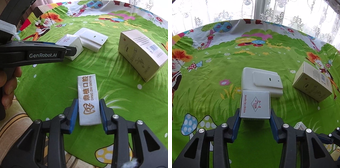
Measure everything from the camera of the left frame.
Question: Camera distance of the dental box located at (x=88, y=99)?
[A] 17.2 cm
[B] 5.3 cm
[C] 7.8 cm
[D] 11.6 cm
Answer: [D] 11.6 cm

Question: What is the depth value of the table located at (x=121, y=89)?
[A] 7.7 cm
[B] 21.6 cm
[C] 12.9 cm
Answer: [C] 12.9 cm

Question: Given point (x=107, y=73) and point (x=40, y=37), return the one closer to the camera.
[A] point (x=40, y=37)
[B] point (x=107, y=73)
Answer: [B] point (x=107, y=73)

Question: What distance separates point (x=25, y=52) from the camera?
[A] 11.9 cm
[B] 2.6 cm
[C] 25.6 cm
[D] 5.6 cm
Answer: [D] 5.6 cm

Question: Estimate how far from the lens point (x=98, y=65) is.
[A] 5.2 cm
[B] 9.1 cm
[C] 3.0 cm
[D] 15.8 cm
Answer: [D] 15.8 cm

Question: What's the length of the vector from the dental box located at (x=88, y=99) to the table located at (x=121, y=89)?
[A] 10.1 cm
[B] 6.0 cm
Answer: [B] 6.0 cm

